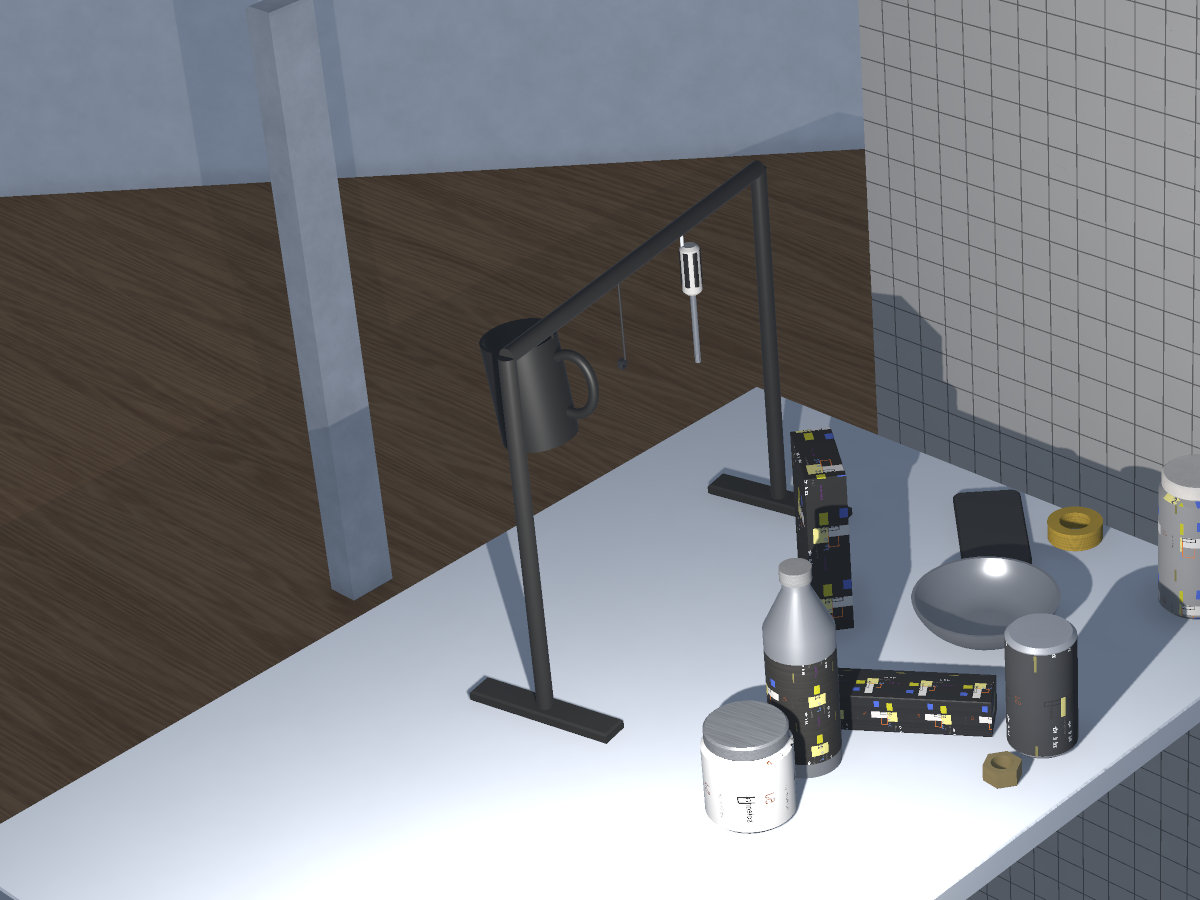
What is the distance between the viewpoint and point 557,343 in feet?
9.59

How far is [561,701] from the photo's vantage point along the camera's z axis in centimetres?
304.9

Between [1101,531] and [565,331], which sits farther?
[565,331]

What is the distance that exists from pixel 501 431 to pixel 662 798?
0.37m

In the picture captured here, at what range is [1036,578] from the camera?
313.2 centimetres

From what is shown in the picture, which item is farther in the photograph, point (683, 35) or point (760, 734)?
point (683, 35)

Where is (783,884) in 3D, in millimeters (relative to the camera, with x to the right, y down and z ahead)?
(162, 383, 2795)

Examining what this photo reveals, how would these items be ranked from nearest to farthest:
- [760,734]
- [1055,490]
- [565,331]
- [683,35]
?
[760,734], [1055,490], [565,331], [683,35]

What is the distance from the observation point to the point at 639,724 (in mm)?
3026

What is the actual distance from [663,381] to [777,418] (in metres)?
2.10

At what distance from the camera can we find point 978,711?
116.04 inches

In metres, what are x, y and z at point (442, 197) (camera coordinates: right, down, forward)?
(-0.303, -0.485, 6.100)

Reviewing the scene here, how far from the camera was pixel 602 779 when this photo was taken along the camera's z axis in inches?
116.29

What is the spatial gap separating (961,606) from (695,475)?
0.40 meters

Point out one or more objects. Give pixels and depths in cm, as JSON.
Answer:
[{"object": "can", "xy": [1041, 685], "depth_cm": 287.9}, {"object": "box", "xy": [823, 519], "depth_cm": 307.2}]

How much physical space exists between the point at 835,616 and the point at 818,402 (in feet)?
7.14

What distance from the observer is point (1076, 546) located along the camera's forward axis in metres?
3.22

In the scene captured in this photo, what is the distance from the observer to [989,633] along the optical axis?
122.15 inches
